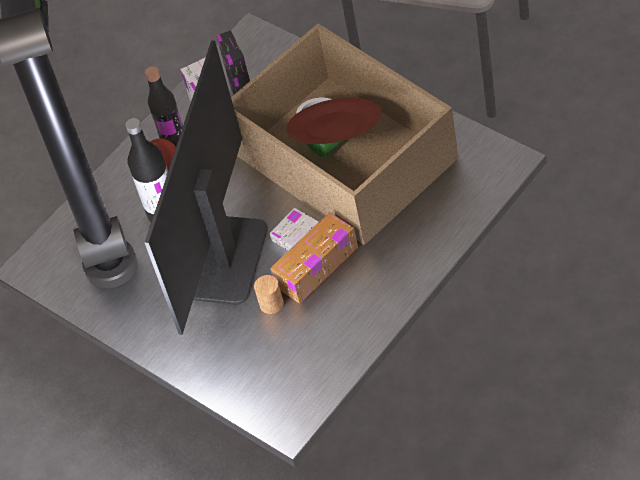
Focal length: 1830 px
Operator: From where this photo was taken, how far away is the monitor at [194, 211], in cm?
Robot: 371 cm
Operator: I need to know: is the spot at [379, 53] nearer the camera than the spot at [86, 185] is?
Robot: no
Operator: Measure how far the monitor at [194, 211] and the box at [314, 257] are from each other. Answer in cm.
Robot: 28 cm
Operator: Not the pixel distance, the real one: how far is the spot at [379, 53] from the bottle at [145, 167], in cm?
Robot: 169 cm
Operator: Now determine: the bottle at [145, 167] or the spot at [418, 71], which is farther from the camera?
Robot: the spot at [418, 71]
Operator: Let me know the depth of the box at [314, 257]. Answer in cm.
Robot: 381 cm
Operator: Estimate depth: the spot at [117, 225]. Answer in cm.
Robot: 385 cm
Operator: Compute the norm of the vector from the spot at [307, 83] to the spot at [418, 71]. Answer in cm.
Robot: 125 cm
